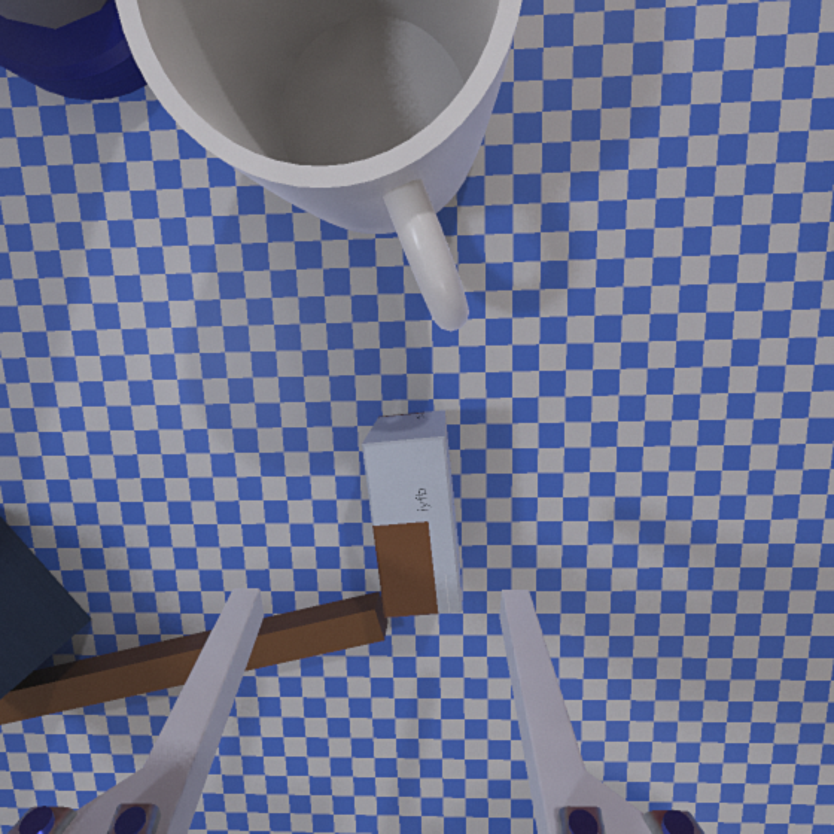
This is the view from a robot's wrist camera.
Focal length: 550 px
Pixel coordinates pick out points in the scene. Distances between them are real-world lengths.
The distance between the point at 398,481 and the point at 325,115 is 12.8 cm.
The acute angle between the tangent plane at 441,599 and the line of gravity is 90 deg.
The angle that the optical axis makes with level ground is 79 deg.
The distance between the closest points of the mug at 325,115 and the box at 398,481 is 3.2 cm.
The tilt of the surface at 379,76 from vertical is 90 deg.
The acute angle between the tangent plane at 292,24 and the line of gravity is 3 deg.
